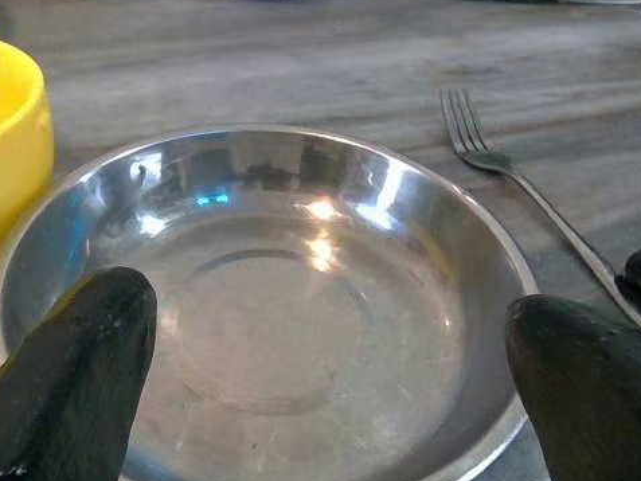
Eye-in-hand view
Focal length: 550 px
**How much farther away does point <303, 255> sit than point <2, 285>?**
Around 6.1 cm.

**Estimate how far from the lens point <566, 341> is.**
Around 8.2 cm.

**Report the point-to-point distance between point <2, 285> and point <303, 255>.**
Around 10.5 cm.

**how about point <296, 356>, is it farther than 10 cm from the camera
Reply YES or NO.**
YES.

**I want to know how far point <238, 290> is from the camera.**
Around 19.9 cm.

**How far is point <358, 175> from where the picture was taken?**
Around 22.6 cm.

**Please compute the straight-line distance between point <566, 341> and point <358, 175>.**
Around 15.1 cm.

